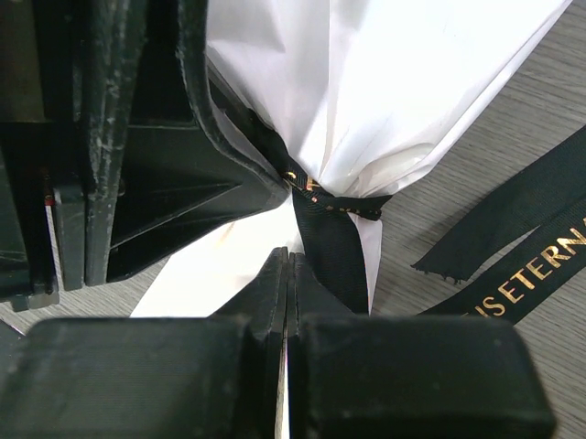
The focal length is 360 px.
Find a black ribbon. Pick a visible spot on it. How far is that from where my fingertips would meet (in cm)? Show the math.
Where the fingertips would meet: pixel (287, 262), depth ≈ 14.9 cm
Black ribbon: pixel (542, 198), depth ≈ 16.1 cm
Ahead = object depth - fingertip depth = 16.1 - 14.9 = 1.2 cm
Right of the fingertips ≈ 11.6 cm
Down from the fingertips ≈ -2.7 cm
Total distance = √(ahead² + right² + down²) = √(1.2² + 11.6² + (-2.7)²) = 12.0 cm
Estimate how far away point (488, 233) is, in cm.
16.9
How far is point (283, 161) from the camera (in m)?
0.145
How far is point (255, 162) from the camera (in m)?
0.110
